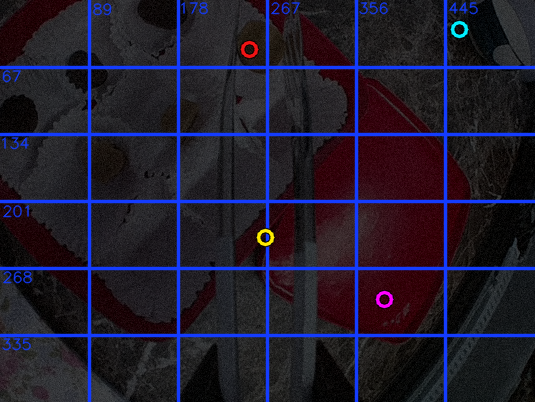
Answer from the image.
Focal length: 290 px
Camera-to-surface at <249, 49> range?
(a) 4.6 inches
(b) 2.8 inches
(a)
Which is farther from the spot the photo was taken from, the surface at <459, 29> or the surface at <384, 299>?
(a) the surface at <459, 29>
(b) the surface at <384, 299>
(a)
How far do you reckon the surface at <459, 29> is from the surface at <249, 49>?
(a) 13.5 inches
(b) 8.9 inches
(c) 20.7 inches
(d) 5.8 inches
(a)
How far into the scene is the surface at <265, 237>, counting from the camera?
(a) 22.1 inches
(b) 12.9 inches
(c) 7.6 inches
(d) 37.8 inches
(c)
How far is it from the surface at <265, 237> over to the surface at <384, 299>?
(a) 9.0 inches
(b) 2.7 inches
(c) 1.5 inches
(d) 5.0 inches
(d)
